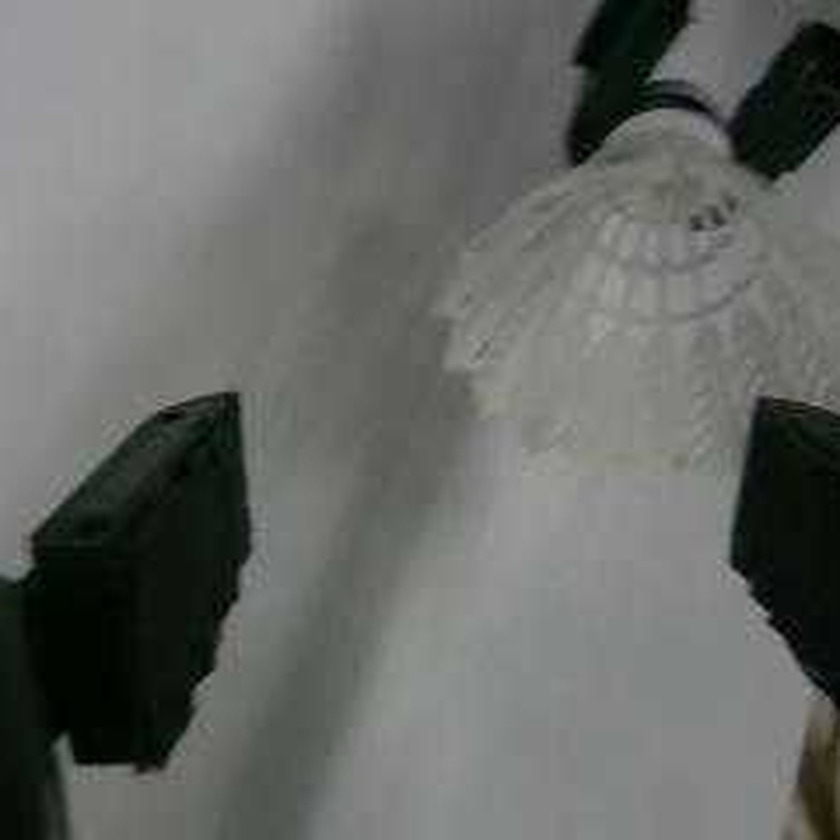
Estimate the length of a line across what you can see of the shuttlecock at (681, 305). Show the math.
Real span ≈ 6.0 cm
Endpoints: (516, 433), (799, 216)
Span in the image = √((799 - 516)² + (433 - 216)²) = 357 px
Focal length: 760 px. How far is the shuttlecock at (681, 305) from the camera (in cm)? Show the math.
Depth = focal length × real span / span in the image = 760 × 6.0 / 357 = 12.8 cm
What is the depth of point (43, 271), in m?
0.211
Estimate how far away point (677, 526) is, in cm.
22.1
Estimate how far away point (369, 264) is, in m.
0.226
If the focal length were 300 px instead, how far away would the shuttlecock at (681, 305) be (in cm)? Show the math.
Depth = focal length × real span / span in the image = 300 × 6.0 / 357 = 5.0 cm
